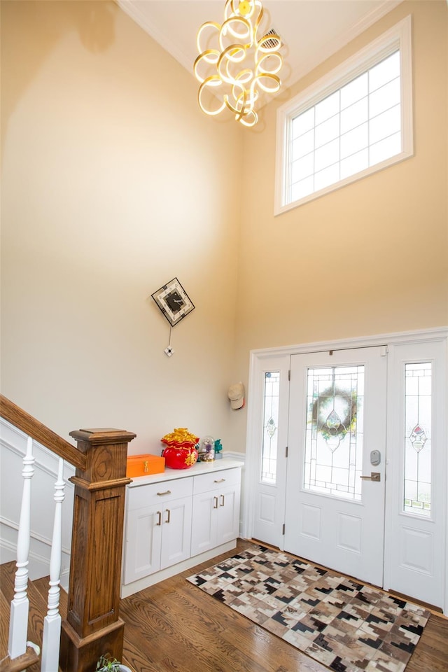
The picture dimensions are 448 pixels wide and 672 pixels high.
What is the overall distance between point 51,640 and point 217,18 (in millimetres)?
5204

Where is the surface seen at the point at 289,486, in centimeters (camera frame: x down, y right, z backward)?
(152, 66, -375)

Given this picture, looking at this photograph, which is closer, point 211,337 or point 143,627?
point 143,627

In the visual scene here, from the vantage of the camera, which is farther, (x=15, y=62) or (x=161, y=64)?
(x=161, y=64)

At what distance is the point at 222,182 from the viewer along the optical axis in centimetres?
461

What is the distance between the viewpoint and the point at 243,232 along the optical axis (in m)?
4.73

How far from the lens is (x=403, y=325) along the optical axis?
3131 millimetres

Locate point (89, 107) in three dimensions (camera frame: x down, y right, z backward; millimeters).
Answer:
(-2066, -1211, -3350)

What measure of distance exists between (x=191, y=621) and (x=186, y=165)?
420 cm

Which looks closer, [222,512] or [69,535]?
[69,535]

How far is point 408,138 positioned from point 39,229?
325 cm

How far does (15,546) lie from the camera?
102 inches

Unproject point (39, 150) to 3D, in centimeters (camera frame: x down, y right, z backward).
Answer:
(-149, -148, -298)

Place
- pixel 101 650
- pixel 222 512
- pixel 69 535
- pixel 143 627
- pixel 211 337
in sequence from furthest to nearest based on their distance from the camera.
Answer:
pixel 211 337, pixel 222 512, pixel 69 535, pixel 143 627, pixel 101 650

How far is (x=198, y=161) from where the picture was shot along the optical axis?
14.2ft

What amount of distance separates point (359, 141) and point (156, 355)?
302 centimetres

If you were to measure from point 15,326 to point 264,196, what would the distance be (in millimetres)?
3180

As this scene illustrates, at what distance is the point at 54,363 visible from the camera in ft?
9.72

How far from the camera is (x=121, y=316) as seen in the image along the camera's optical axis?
344 cm

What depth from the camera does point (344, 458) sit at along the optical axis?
3391 millimetres

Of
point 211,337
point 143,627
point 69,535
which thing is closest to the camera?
point 143,627

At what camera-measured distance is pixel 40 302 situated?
292 cm

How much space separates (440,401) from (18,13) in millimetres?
4523
